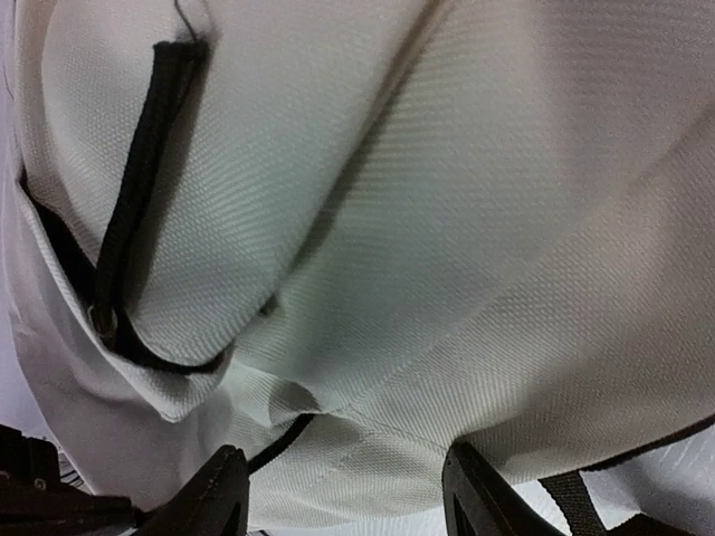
The point at (24, 162) sits 2.7 inches from the camera.
The point at (24, 162) and the point at (634, 102) are 4.7 inches apart.
The estimated distance from the point at (415, 316) to the point at (77, 153) is 2.9 inches.
The point at (77, 153) lies at roughly 2.5 inches from the camera.
When the point at (65, 441) and the point at (415, 316) are compared by camera distance, the farther is the point at (65, 441).
The image puts the point at (634, 102) at a depth of 1.4 inches.
The depth of the point at (241, 325) is 2.4 inches.
